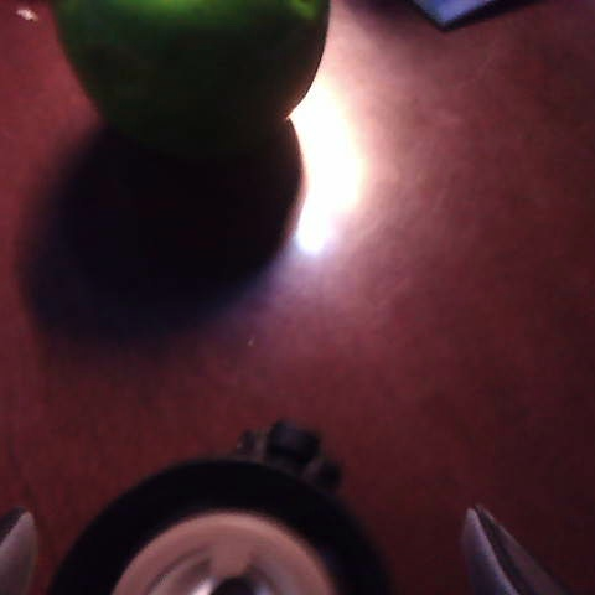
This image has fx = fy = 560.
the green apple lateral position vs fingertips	Left 2.0 cm.
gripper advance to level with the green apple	8.7 cm.
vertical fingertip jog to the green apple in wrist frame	Up 5.4 cm.
